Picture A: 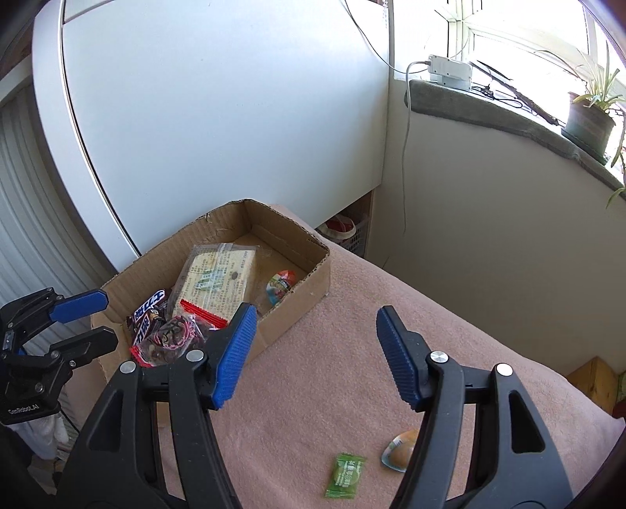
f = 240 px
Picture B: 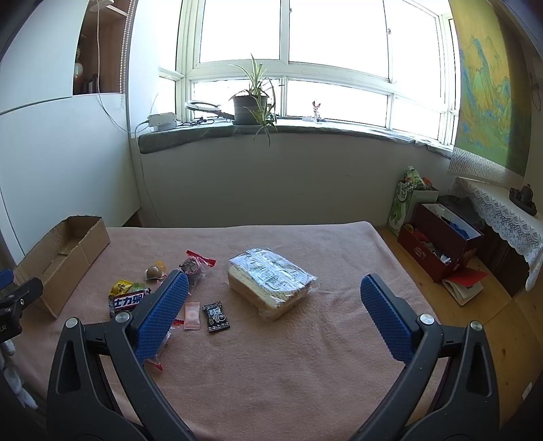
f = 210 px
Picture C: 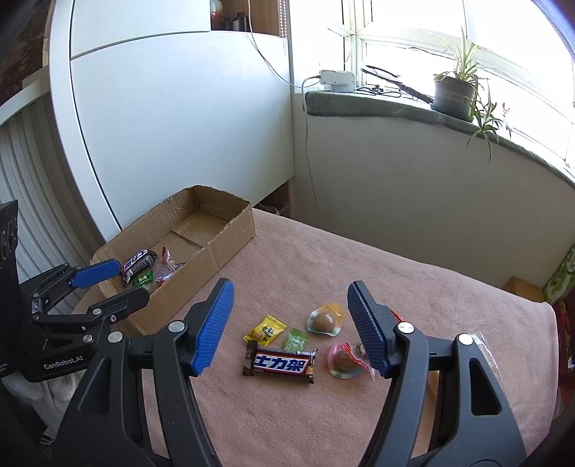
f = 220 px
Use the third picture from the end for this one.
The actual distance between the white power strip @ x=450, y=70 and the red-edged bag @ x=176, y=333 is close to 27.4 inches.
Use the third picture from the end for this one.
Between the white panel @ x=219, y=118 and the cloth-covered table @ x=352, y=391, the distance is 14.0 inches.
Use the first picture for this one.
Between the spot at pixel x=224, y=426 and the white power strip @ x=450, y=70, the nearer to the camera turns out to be the spot at pixel x=224, y=426.
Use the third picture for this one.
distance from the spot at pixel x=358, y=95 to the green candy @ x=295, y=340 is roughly 26.6 inches
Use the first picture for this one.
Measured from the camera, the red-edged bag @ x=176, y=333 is 6.4 inches away.
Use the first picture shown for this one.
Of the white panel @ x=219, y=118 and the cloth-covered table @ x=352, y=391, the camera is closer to the cloth-covered table.
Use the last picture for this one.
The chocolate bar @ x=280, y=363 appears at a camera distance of 7.5 inches.
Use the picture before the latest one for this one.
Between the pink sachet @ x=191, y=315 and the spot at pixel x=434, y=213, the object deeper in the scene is the spot at pixel x=434, y=213.
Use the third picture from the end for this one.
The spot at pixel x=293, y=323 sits 9.5 inches from the camera.
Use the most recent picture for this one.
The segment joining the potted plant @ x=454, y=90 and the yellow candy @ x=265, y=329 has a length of 27.5 inches.
